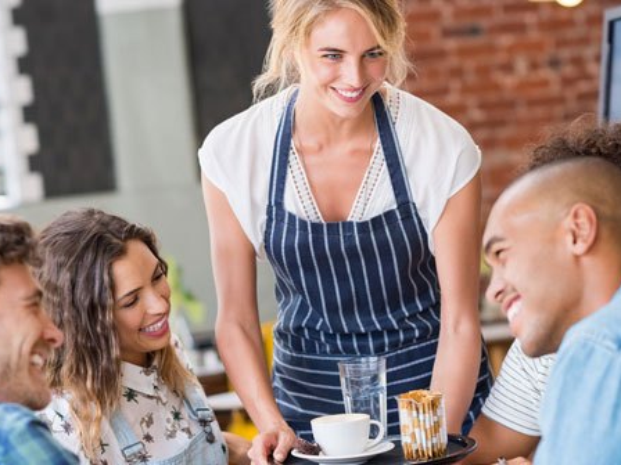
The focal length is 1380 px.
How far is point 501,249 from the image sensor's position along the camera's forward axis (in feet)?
4.69

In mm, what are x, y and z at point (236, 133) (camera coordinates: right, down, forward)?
(-123, -165, 2286)

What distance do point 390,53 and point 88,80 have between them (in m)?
5.04

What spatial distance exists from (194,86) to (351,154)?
16.0 ft

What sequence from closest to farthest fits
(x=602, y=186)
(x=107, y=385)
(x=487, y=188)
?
(x=602, y=186) < (x=107, y=385) < (x=487, y=188)

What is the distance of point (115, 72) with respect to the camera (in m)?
7.07

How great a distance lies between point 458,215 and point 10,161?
5.35m

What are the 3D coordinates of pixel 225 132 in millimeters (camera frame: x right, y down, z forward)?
(-142, -167, 2290)

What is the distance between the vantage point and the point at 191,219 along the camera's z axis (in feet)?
23.3

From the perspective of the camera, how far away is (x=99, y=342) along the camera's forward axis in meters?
2.10

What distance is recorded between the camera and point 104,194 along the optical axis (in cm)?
713

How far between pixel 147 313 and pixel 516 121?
15.3 feet

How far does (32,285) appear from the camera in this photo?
1471 mm

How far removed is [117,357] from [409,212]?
1.73 feet

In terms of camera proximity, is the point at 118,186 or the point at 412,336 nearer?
the point at 412,336

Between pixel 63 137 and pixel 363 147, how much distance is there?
5010mm

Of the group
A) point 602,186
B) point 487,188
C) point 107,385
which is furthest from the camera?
point 487,188

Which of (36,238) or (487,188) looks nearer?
(36,238)

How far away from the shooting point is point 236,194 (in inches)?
89.4

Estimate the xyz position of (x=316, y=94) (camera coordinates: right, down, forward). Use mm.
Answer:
(10, -224, 2237)

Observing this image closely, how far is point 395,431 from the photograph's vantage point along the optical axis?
7.15 feet

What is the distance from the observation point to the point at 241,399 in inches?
88.2

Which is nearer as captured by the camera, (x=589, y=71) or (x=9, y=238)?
(x=9, y=238)
